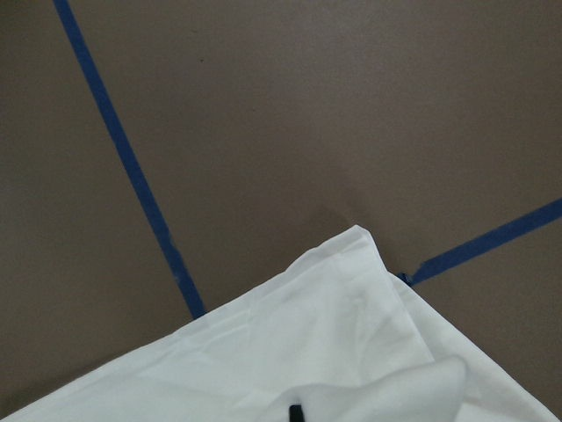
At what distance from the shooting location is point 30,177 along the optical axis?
28.5cm

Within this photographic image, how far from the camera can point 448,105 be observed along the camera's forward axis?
25.0cm

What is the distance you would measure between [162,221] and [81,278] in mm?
68

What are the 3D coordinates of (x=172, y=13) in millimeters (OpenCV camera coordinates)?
(-76, -136, 281)

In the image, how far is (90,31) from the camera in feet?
0.948

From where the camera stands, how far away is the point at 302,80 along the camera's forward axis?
26.4 centimetres

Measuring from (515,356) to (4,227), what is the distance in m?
0.340

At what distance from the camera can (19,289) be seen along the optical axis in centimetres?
27.8

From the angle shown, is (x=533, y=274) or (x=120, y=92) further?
(x=120, y=92)

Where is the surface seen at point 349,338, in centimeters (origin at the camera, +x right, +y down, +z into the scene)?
(4.0, 7.6, 24.2)

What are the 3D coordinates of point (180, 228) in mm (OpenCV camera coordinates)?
(-67, 12, 266)

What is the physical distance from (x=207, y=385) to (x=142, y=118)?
18.0 cm

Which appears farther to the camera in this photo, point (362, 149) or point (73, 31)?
point (73, 31)

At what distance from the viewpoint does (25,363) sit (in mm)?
273

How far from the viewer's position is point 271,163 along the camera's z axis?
0.262 metres

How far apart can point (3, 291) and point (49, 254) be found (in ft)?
0.138

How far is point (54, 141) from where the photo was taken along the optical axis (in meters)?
0.285

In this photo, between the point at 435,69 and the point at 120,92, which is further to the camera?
the point at 120,92

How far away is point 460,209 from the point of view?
244mm

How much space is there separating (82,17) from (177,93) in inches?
3.76

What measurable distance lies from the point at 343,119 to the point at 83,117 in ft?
0.588
